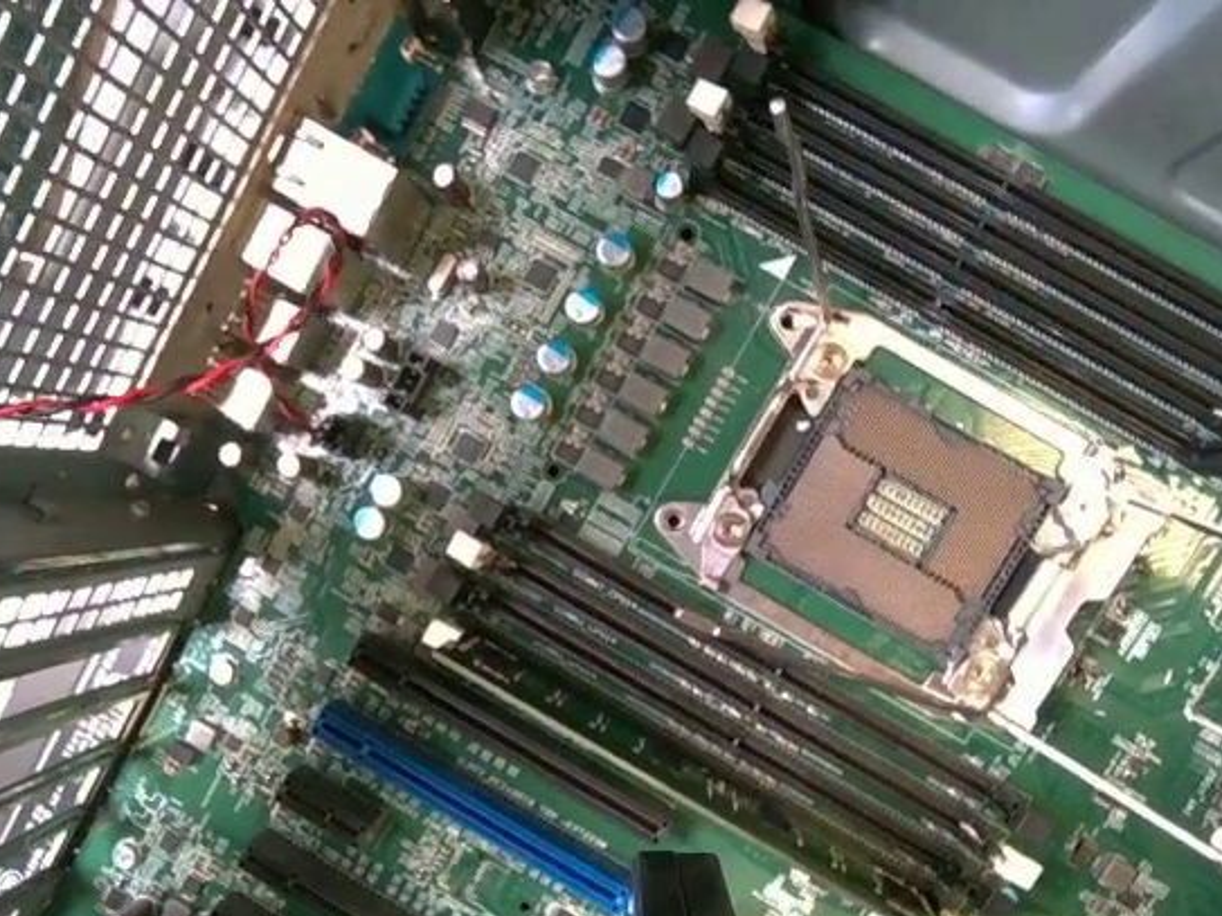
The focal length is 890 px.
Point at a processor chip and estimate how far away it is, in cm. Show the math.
Location: (899, 516)
Opposite edges: (800, 460), (1006, 575)
Apparent size = √((1006 − 800)² + (575 − 460)²) = 236 px
Physical size ≈ 5.7 cm
Distance = focal length × physical size / apparent size = 890 × 5.7 / 236 = 21.5 cm
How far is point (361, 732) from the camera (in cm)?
22.0
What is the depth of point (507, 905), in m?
0.231
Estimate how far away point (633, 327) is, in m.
0.218
